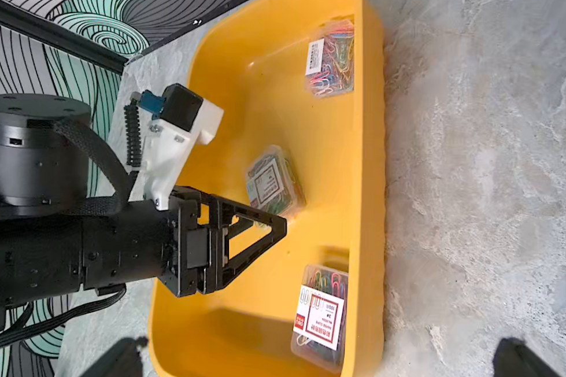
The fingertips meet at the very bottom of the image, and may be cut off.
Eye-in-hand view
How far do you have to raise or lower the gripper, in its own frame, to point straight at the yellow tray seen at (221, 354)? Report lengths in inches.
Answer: 10 inches down
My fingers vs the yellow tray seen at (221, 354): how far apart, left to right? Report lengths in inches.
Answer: 3 inches left
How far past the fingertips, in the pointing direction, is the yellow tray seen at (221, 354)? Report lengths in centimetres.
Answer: 19 centimetres
